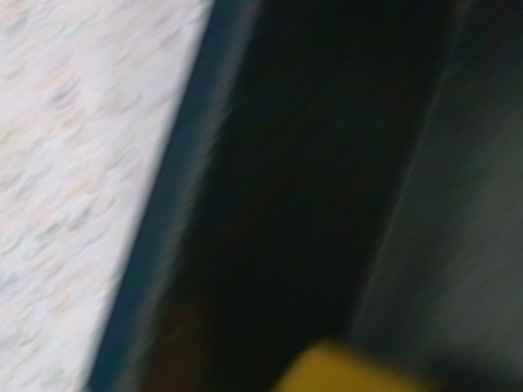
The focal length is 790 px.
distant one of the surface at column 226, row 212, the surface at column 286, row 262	surface at column 286, row 262
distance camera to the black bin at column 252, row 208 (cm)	13.4
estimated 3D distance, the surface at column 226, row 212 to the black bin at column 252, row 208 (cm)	0.7
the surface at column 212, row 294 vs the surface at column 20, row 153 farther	surface at column 20, row 153
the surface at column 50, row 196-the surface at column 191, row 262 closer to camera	surface at column 191, row 262
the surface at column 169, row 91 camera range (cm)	22.5
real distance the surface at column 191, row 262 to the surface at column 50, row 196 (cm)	12.7
